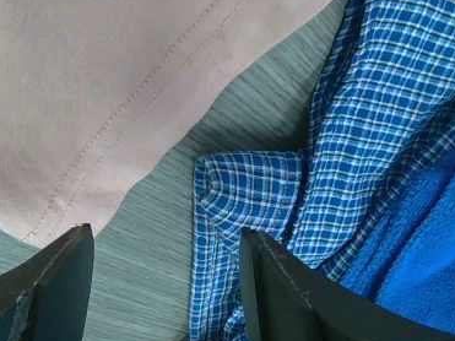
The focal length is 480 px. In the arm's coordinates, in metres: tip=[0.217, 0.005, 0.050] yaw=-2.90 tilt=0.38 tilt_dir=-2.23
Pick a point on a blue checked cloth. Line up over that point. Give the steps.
Blue checked cloth: at (359, 131)
Going straight down, the gripper lands at: (139, 171)
Offset right in the image ≈ 0.082 m
Offset up in the image ≈ 0.012 m
Image right, in the arm's axes = (cos(yaw), sin(yaw)) = (cos(-2.90), sin(-2.90)) = (-0.971, -0.239)
Image up, in the arm's axes = (-sin(yaw), cos(yaw)) = (0.239, -0.971)
Move = offset right × image right + offset up × image up = 0.082 × (-0.971, -0.239) + 0.012 × (0.239, -0.971) = (-0.077, -0.031) m
Target = tip + move = (0.217, 0.005) + (-0.077, -0.031) = (0.140, -0.026) m
Length of the move = √((-0.077)² + (-0.031)²) = 0.083 m
Lined up to begin with (within 0.02 m)? 0.083 ≥ 0.02, so no
